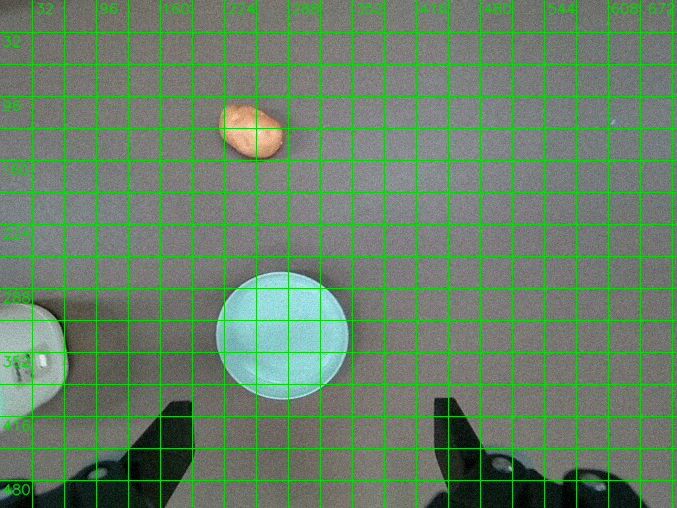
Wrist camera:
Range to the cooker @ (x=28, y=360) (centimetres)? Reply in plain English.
The range from the camera to the cooker @ (x=28, y=360) is 54.3 centimetres.
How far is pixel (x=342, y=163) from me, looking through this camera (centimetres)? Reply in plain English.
The distance between the camera and pixel (x=342, y=163) comes out to 61.5 centimetres.
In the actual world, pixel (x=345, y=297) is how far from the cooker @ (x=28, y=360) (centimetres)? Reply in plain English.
Going straight from pixel (x=345, y=297) to the cooker @ (x=28, y=360) covers 44.5 centimetres.
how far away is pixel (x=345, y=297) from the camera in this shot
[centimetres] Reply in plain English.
Pixel (x=345, y=297) lies at roughly 63.5 centimetres from the camera.
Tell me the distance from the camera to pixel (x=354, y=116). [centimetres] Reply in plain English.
The range from the camera to pixel (x=354, y=116) is 60.8 centimetres.
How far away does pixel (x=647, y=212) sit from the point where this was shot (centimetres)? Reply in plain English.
The range from the camera to pixel (x=647, y=212) is 62.6 centimetres.
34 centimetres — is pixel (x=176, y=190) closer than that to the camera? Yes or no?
No
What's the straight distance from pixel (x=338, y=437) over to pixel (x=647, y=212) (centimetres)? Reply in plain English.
distance from pixel (x=338, y=437) to pixel (x=647, y=212) is roughly 60.2 centimetres
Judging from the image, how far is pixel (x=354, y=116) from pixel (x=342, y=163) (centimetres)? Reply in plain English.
Going straight from pixel (x=354, y=116) to pixel (x=342, y=163) covers 7.2 centimetres.
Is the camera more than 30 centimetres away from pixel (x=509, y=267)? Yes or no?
Yes
